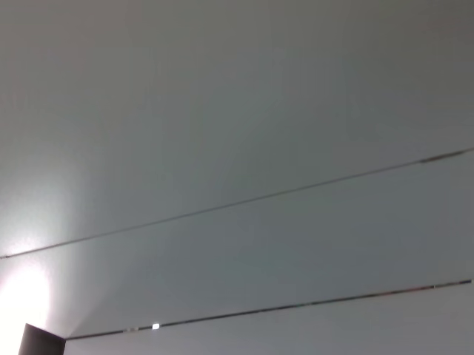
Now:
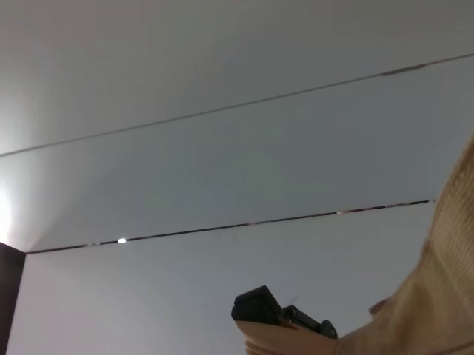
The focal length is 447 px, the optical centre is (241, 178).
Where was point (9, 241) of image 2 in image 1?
[47, 327]
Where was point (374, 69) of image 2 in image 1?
[408, 156]
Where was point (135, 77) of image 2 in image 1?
[171, 174]
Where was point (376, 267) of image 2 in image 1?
[429, 354]
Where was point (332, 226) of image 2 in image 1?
[378, 309]
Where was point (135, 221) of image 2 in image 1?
[172, 306]
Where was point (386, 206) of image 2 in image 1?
[434, 286]
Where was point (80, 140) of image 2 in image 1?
[119, 232]
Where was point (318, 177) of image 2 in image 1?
[358, 259]
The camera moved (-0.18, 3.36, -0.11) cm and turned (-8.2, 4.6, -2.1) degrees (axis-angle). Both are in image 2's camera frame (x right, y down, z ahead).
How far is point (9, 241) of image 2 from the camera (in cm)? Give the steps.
Match in image 1: (47, 327)
Lens distortion: small
Corrected for the turn = (47, 327) rotated by (8.2, -4.6, 2.1) degrees = (6, 255)
Parallax in y = 255 - 241 = 14 px
Pixels from centre = 255 - 178 = 77 px
Depth = (focal length * move down - pixels from centre * move ahead) / parallax = (447 * 3.36 - 77 * (-0.11)) / 14 = (1501.92 - (-8.47)) / 14 = 1510.39 / 14 = 107.9 cm
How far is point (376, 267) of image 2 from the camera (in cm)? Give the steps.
Match in image 1: (429, 354)
Lens distortion: small
Corrected for the turn = (429, 354) rotated by (8.2, -4.6, 2.1) degrees = (376, 285)
Parallax in y = 285 - 267 = 18 px
Pixels from centre = 285 - 178 = 107 px
Depth = (focal length * move down - pixels from centre * move ahead) / parallax = (447 * 3.36 - 107 * (-0.11)) / 18 = (1501.92 - (-11.77)) / 18 = 1513.69 / 18 = 84.1 cm
